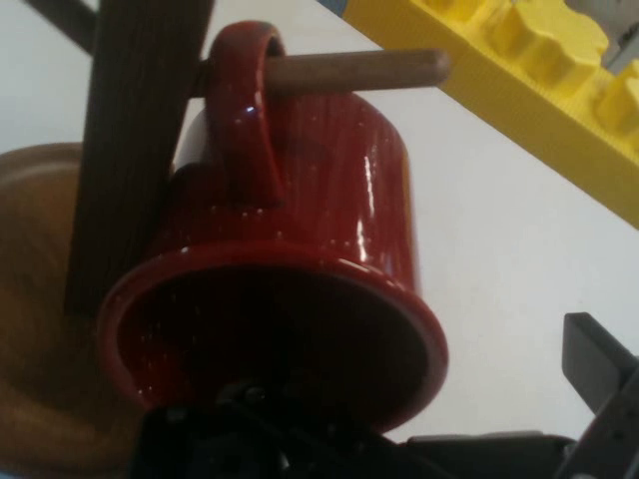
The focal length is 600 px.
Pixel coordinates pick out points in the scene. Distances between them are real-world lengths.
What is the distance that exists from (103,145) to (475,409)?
0.723 feet

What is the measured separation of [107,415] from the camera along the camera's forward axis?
0.222 m

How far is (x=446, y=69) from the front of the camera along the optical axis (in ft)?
0.479

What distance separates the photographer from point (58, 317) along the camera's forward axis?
0.774 feet

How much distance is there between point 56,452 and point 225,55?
0.487ft

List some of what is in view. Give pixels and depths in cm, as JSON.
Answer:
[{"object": "peg", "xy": [354, 71], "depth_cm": 14.8}]

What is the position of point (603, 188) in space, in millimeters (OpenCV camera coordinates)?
(333, -60, 718)

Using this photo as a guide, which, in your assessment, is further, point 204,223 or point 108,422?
point 108,422

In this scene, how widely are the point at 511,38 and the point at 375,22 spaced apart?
15.7 cm

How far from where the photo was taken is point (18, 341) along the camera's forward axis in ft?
0.735

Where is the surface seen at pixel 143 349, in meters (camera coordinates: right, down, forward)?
(-0.057, 0.036, 0.197)

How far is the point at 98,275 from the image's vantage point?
216mm

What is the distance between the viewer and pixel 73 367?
0.745ft

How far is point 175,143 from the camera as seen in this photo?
0.543ft

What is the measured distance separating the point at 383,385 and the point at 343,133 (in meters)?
0.082

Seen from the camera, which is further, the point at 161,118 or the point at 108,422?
the point at 108,422

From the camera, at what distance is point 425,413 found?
0.288 meters

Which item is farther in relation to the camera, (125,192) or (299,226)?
(125,192)
